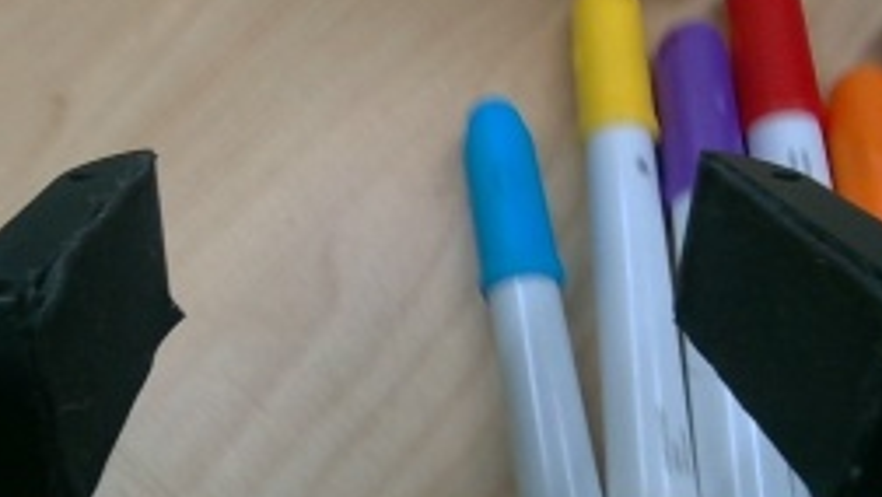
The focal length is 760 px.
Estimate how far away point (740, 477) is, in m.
0.128
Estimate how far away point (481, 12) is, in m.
0.205
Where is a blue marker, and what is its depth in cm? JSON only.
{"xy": [540, 334], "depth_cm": 14.4}
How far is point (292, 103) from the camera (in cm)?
20.2
